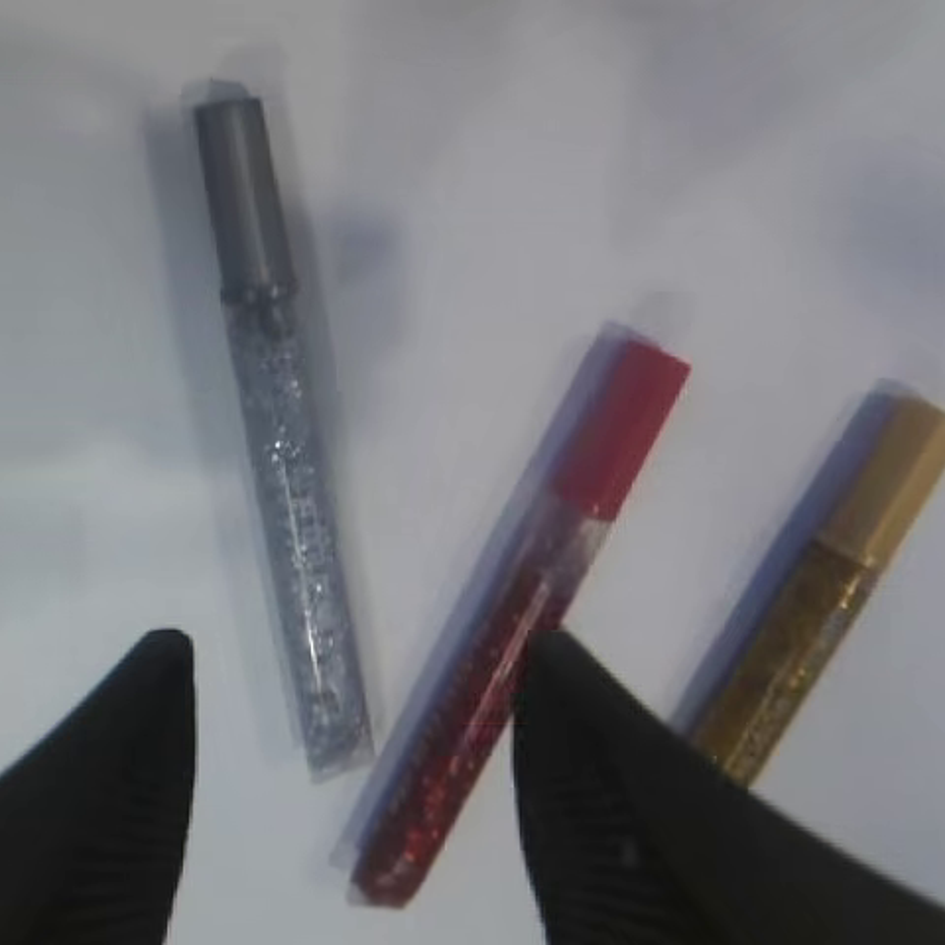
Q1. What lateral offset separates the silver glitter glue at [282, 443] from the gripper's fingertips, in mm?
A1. About 13 mm left.

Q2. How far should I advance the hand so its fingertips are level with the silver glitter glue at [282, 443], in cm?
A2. Something like 6.4 cm.

